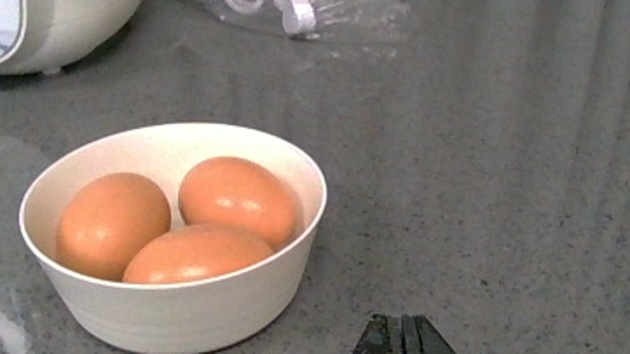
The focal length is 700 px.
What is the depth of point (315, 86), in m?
0.496
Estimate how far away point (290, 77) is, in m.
0.508
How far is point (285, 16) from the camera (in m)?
0.578
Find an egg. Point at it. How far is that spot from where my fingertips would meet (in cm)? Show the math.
Where the fingertips would meet: at (380, 336), depth ≈ 10.0 cm
Egg: at (225, 189), depth ≈ 29.0 cm
Ahead = object depth - fingertip depth = 29.0 - 10.0 = 19.0 cm
Right of the fingertips ≈ -4.9 cm
Down from the fingertips ≈ -1.9 cm
Total distance = sqrt(ahead^2 + right^2 + down^2) = sqrt(19.0^2 + (-4.9)^2 + (-1.9)^2) = 19.7 cm
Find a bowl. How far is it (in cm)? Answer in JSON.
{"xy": [159, 319], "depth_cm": 23.8}
